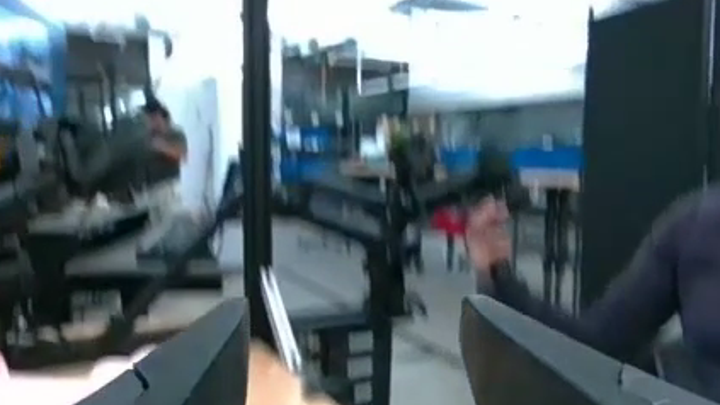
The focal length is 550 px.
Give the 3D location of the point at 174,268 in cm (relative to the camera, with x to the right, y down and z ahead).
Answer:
(-26.5, 9.3, 75.8)

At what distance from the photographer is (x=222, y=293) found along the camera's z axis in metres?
1.081

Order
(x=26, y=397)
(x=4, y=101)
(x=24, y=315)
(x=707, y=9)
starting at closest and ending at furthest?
(x=26, y=397) → (x=24, y=315) → (x=4, y=101) → (x=707, y=9)

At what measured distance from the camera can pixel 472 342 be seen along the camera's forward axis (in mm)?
100

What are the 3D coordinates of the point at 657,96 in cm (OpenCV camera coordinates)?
(105.2, -37.7, 208.2)

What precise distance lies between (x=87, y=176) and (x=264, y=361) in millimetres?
343

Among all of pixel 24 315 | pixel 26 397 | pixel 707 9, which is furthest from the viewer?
pixel 707 9

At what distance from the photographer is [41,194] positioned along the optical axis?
0.592 m

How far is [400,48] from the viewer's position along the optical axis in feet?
15.302

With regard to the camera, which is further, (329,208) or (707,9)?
(707,9)

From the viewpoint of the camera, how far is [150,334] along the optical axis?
0.787 meters

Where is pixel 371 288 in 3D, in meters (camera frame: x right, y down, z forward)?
(0.018, 0.150, 0.964)

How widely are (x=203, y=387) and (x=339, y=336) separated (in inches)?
33.19

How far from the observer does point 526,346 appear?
0.083 metres

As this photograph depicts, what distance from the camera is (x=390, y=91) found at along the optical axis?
182.82 inches

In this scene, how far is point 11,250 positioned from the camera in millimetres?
636

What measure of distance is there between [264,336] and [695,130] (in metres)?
1.769

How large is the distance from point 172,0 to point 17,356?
4.503m

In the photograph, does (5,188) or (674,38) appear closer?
(5,188)

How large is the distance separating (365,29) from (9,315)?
168.33 inches

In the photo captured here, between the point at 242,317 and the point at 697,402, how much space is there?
0.066 m

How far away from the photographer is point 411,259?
3.187 ft
